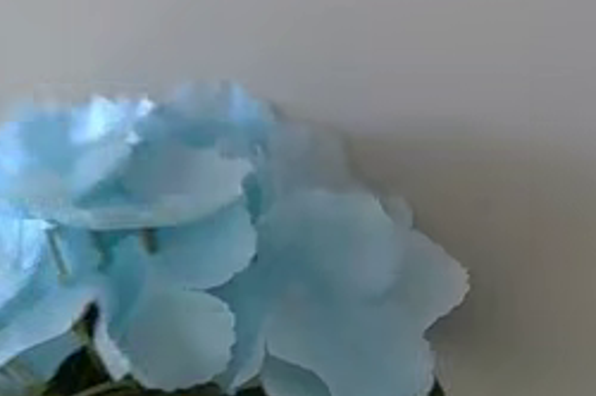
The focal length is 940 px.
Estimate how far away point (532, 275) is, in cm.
25.0
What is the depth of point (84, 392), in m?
0.239
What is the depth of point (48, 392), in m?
0.242
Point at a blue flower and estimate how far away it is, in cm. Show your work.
Pixel: (337, 308)
Endpoints: (248, 268), (430, 346)
Size in pixels = sqrt((430 - 248)^2 + (346 - 268)^2) = 198 px
True size ≈ 4.5 cm
Distance = focal length * true size / size in pixels = 940 * 4.5 / 198 = 21.4 cm
